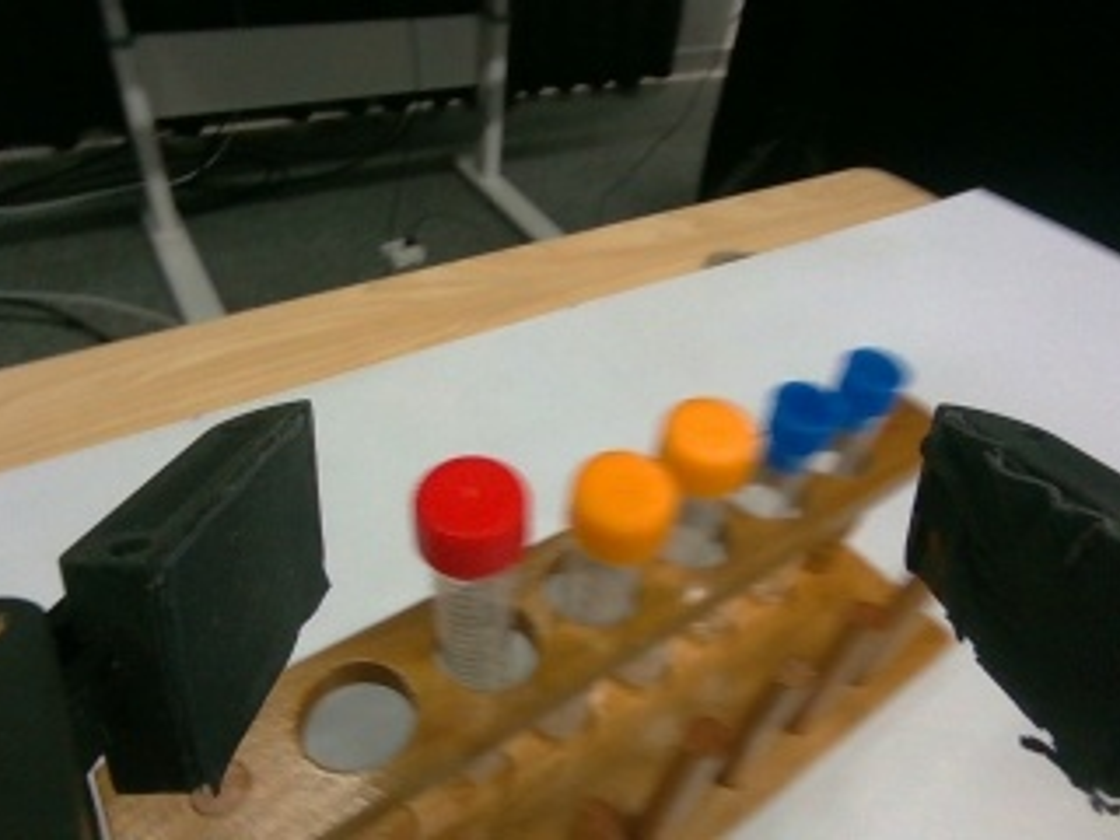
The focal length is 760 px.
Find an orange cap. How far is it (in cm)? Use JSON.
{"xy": [624, 498], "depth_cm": 14.4}
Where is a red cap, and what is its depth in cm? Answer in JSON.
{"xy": [470, 491], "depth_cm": 13.3}
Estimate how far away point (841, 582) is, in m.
0.276
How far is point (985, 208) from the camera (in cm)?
57.8
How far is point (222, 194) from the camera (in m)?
1.733
